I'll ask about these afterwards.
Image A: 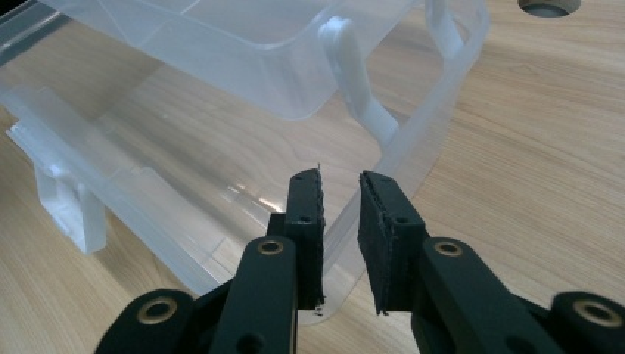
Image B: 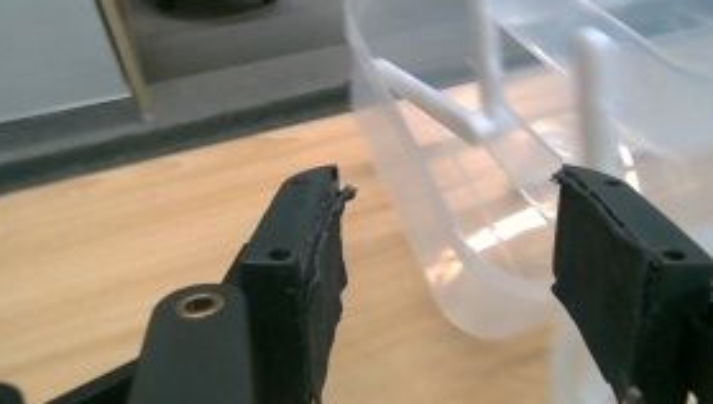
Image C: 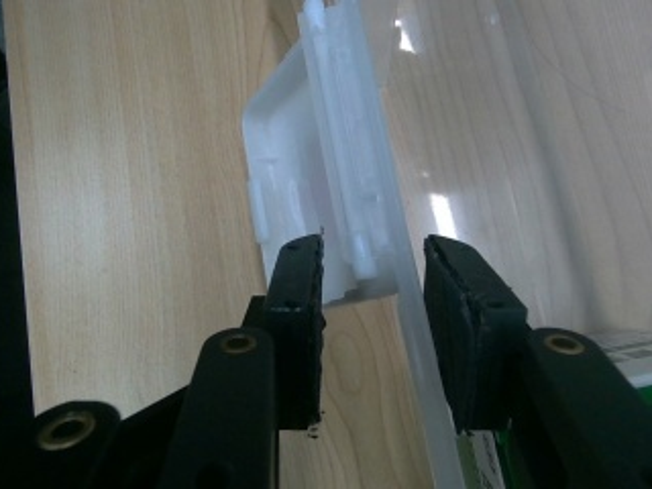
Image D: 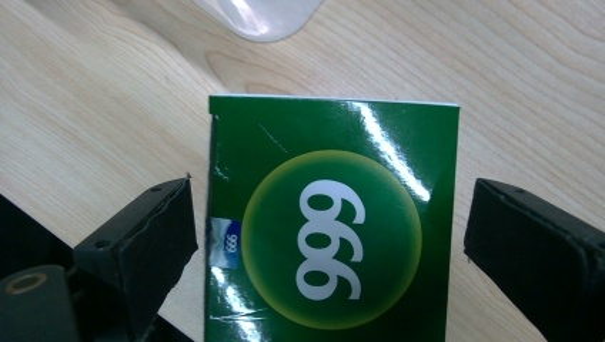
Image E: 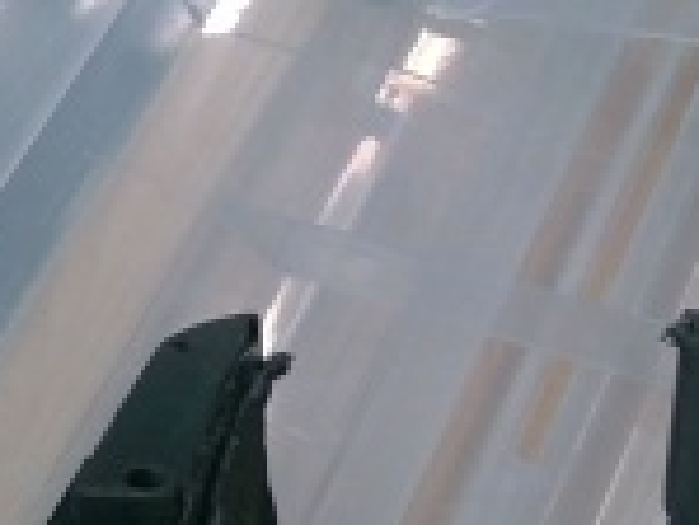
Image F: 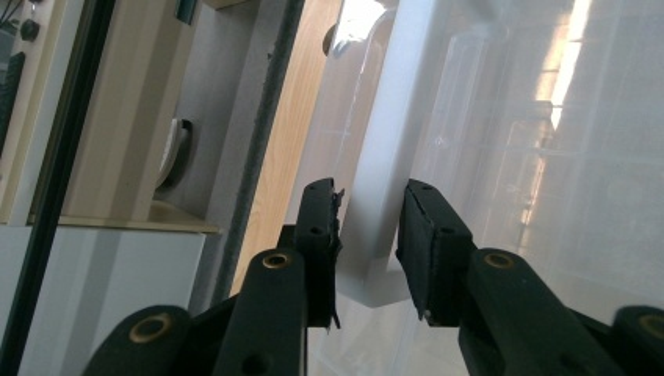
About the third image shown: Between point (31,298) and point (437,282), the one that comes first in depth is point (437,282).
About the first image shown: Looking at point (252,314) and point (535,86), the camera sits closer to point (252,314).
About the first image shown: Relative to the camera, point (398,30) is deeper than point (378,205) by 23.0 cm.
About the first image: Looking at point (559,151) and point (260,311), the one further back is point (559,151).
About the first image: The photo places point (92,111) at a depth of 33.6 cm.
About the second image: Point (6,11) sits 114.0 cm from the camera.
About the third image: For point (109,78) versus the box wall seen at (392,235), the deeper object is point (109,78).
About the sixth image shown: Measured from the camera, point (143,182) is 127.9 cm away.
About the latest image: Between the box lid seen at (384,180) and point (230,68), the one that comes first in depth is the box lid seen at (384,180).
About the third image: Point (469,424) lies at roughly 7.5 cm from the camera.
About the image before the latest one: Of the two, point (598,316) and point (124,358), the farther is point (124,358).
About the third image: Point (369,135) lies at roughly 9.1 cm from the camera.
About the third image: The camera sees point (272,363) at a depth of 6.5 cm.
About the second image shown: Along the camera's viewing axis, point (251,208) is 36.4 cm out.
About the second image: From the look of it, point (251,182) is 38.0 cm from the camera.
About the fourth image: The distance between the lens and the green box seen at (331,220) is 9.2 cm.
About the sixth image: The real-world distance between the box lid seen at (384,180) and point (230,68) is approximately 176.9 cm.
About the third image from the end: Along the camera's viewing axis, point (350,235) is 9.2 cm out.
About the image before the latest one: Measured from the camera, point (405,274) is 37.2 cm away.
